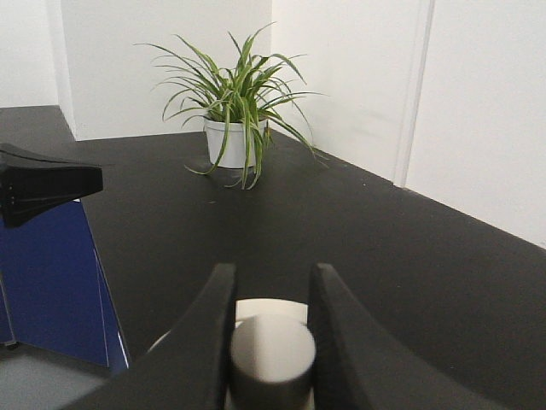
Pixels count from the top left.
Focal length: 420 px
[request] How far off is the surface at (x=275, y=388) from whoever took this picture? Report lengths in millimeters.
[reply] 87 mm
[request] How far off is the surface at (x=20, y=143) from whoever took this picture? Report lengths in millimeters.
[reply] 1262 mm
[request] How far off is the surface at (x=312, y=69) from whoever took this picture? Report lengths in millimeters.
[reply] 1350 mm
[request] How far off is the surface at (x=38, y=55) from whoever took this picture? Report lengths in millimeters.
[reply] 1760 mm
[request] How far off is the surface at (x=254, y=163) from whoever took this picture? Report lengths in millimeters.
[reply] 1141 mm
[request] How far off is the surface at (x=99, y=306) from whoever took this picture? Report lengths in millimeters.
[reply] 1250 mm
